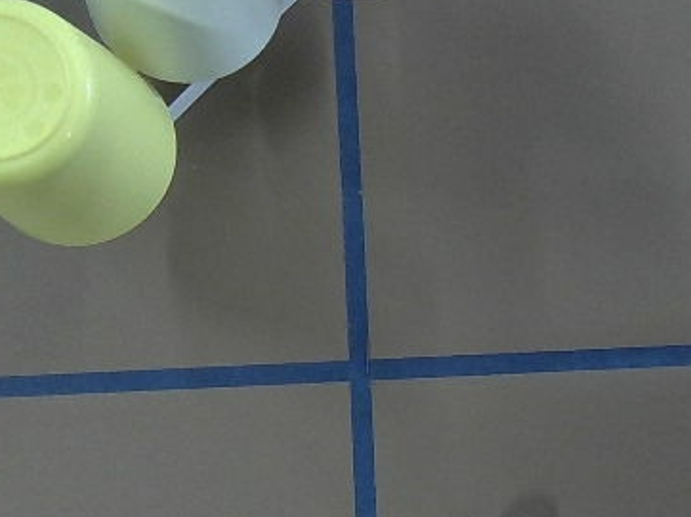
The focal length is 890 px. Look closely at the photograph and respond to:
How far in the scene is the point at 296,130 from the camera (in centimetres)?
42.4

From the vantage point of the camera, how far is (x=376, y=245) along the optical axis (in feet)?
1.37

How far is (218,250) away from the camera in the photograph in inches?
16.61

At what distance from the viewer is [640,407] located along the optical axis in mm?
401

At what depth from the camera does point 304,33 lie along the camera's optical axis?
0.43 metres

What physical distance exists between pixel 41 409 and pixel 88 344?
0.04 m

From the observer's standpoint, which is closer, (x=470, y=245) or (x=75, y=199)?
(x=75, y=199)

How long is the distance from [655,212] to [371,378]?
154 mm

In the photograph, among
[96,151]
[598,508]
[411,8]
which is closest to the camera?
[96,151]

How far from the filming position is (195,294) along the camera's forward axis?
42.1cm

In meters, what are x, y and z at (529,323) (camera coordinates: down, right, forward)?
(0.030, 0.086, 0.408)

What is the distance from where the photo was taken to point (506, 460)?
0.40 m

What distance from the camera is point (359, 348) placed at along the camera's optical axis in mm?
413

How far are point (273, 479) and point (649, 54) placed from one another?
10.47 inches

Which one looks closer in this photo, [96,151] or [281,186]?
[96,151]

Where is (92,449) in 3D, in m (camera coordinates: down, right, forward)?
(0.089, -0.117, 0.418)

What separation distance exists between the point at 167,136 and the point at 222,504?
0.17 meters

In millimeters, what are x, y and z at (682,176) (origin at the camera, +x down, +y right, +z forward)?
(-39, 158, 409)

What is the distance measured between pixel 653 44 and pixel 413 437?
216mm

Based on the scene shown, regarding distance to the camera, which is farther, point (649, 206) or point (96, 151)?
point (649, 206)

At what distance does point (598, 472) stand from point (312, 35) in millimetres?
245

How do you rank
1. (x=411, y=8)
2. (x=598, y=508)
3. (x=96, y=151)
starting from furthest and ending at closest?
(x=411, y=8), (x=598, y=508), (x=96, y=151)

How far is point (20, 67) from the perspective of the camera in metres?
0.27
